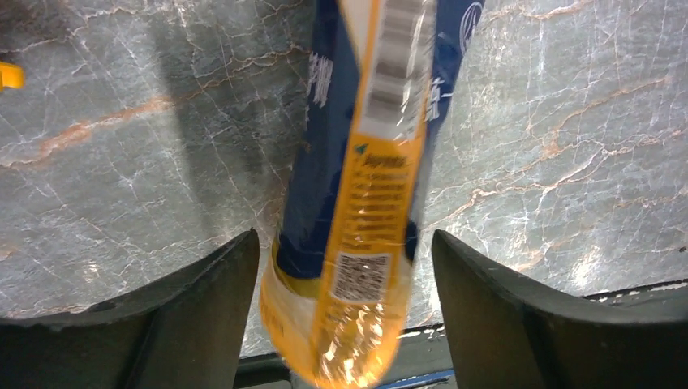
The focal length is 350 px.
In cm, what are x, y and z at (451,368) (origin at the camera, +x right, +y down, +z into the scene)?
(8.4, 14.3, 28.8)

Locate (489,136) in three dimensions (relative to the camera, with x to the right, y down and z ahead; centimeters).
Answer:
(7.0, -3.0, 17.5)

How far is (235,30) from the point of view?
12.4 centimetres

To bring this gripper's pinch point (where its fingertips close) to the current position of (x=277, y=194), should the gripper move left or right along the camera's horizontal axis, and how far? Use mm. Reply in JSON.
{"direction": "left", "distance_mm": 31}

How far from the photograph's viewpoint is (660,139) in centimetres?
20.6

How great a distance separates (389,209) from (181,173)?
0.309ft

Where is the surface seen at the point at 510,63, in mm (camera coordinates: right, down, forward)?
(72, -59, 157)

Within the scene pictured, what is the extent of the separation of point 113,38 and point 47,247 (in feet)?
0.32

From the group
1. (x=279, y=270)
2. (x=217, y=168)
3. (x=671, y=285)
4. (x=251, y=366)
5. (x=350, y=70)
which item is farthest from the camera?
(x=671, y=285)

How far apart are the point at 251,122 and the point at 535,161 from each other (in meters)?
0.15

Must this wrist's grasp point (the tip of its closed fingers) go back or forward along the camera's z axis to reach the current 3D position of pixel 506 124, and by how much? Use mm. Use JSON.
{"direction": "forward", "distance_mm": 25}

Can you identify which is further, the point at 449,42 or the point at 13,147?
the point at 13,147

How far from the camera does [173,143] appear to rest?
0.14 metres

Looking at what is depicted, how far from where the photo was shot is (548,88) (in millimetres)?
168

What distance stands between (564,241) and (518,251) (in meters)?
0.04

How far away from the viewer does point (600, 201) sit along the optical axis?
22.3 centimetres

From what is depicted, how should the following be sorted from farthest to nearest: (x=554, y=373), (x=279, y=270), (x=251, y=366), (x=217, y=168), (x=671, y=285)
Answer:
1. (x=671, y=285)
2. (x=251, y=366)
3. (x=217, y=168)
4. (x=279, y=270)
5. (x=554, y=373)

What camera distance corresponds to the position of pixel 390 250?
0.348 ft

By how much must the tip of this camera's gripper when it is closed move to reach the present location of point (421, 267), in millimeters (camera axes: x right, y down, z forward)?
(46, 25, 66)

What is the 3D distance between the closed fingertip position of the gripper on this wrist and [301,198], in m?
0.04

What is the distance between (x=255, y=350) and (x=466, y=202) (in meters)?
0.16

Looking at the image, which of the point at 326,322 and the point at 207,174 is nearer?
the point at 326,322

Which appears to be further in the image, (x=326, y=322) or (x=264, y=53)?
(x=264, y=53)

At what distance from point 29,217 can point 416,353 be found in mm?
244

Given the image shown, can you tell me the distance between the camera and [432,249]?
147mm

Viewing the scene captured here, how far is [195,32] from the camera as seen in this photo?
4.78 inches

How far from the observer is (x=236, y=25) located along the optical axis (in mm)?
123
